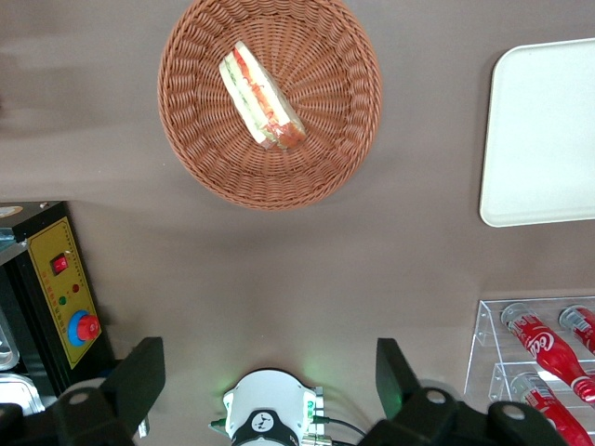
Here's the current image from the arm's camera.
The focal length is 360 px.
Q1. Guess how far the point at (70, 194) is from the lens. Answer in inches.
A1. That's 22.8 in.

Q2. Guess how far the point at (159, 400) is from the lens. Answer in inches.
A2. That's 29.5 in.

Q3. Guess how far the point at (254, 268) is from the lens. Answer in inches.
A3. That's 24.7 in.

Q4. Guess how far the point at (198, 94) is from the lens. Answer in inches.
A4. That's 20.0 in.

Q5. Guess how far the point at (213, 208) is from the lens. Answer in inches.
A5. That's 23.0 in.

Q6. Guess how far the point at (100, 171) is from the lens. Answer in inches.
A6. That's 22.2 in.

